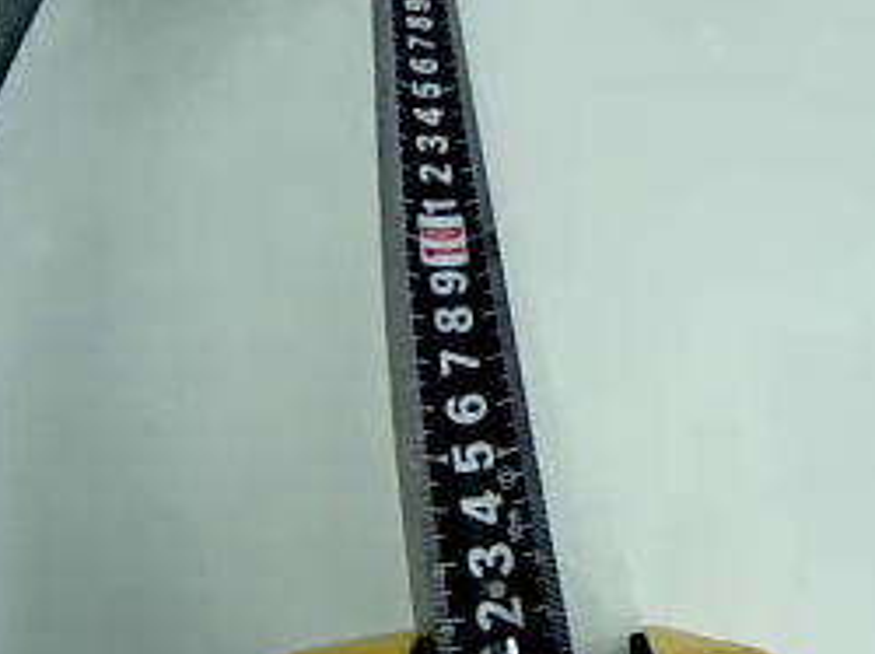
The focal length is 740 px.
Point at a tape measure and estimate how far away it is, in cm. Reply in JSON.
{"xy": [474, 512], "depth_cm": 13.5}
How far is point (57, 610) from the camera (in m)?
0.13
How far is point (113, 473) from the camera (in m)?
0.15
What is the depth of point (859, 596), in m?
0.13
